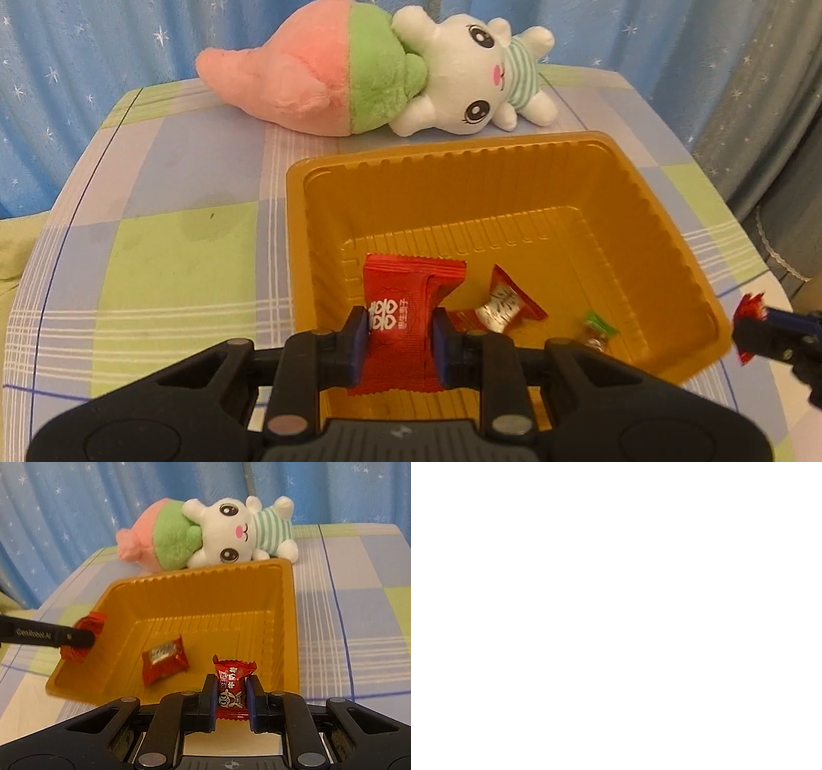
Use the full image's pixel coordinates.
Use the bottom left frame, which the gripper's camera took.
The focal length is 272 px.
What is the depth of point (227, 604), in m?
0.375
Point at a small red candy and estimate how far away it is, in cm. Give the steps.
Location: (234, 673)
Opposite edges: (225, 719), (235, 659)
Span in the image = √((235 - 225)² + (719 - 659)²) = 61 px
Physical span ≈ 3.2 cm
Distance = focal length × physical span / span in the image = 272 × 3.2 / 61 = 14.3 cm
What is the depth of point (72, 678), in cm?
28.5
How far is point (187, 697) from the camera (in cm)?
9.3
